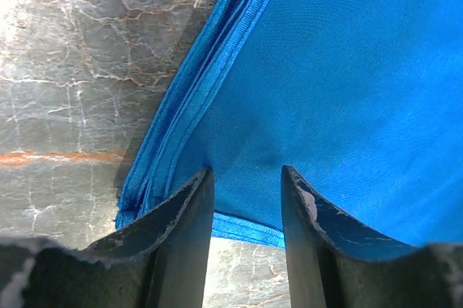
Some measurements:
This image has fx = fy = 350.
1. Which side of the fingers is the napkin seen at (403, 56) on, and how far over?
Right: 6.8 centimetres.
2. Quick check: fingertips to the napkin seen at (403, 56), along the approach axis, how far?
Around 4.0 centimetres.
